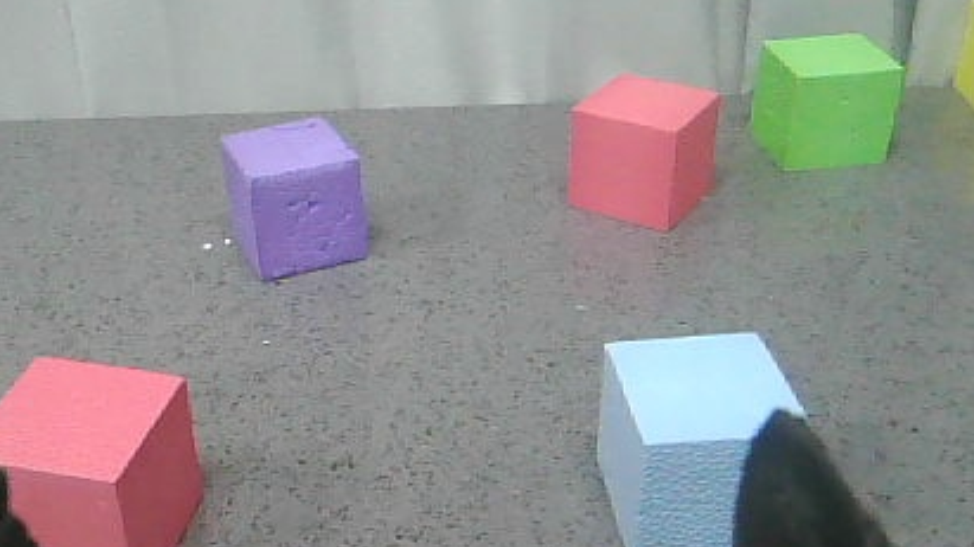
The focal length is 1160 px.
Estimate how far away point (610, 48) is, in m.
0.767
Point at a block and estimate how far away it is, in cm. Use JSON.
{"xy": [93, 441], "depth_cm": 40.0}
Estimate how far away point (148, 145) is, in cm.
74.6
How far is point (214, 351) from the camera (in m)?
0.548
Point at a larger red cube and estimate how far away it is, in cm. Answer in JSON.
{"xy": [641, 133], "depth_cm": 60.7}
